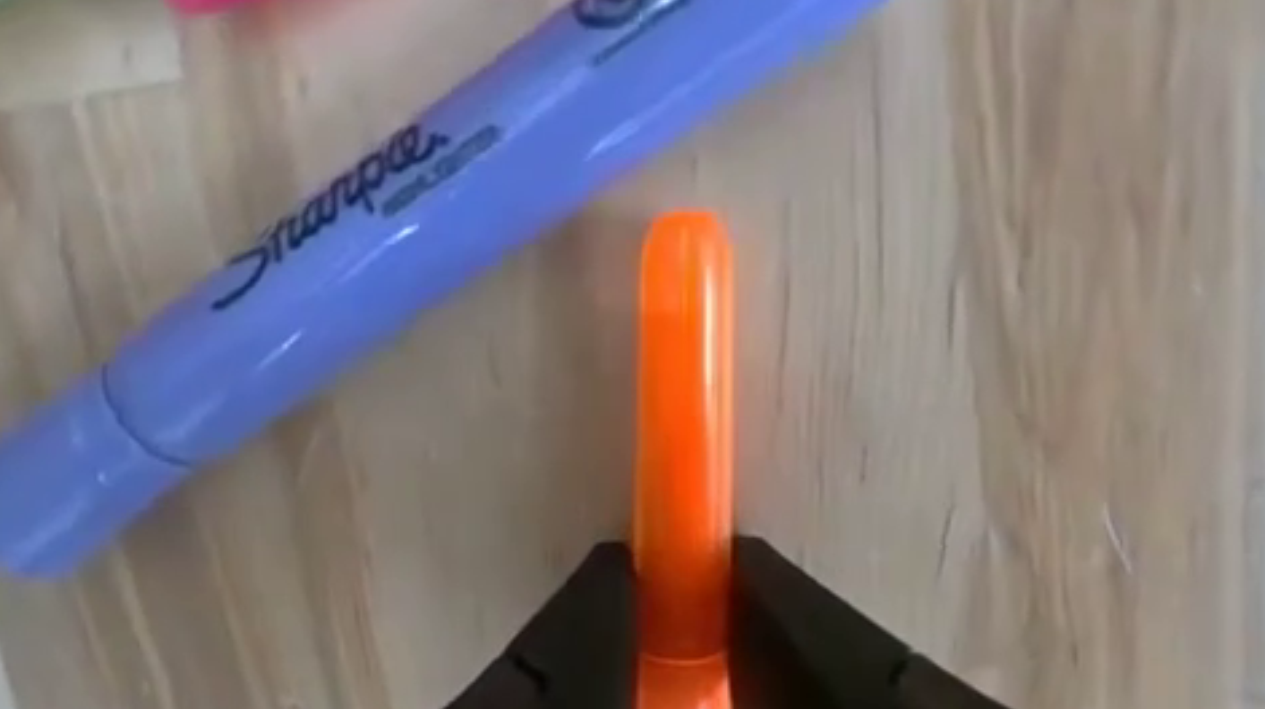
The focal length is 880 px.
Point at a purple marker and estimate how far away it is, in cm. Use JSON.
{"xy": [412, 213], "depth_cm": 8.9}
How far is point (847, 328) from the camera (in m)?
0.104
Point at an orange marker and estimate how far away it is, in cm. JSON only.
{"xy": [686, 428], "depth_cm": 9.8}
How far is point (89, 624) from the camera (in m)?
0.116
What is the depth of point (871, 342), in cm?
10.4
